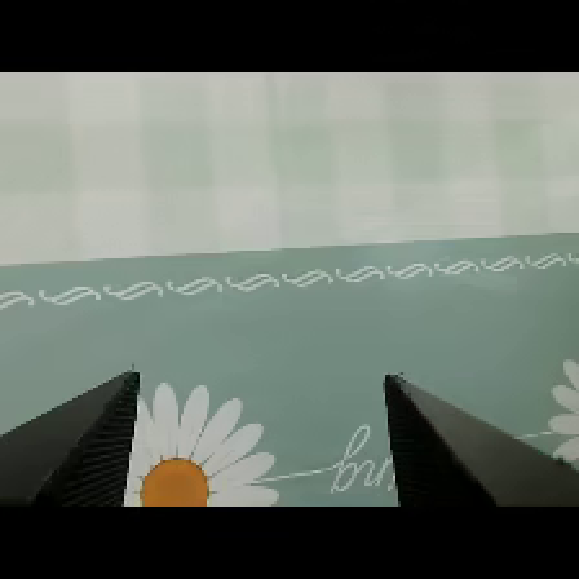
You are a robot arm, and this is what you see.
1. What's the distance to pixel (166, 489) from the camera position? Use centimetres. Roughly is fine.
about 35 cm
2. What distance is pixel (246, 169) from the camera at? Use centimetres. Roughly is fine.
about 38 cm
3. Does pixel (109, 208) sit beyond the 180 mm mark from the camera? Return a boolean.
true
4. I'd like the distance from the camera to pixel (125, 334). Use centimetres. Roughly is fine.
about 35 cm
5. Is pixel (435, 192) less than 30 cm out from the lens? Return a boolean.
false
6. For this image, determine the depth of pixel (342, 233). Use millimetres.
about 391 mm
